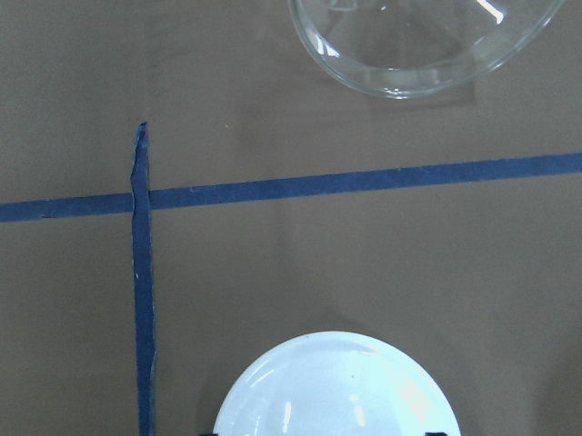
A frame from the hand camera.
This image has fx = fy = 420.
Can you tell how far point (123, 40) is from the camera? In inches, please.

8.7 inches

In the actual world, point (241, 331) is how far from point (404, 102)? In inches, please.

5.5 inches

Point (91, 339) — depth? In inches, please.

8.1 inches

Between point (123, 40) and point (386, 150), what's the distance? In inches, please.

5.9 inches

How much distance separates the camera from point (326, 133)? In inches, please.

8.3 inches

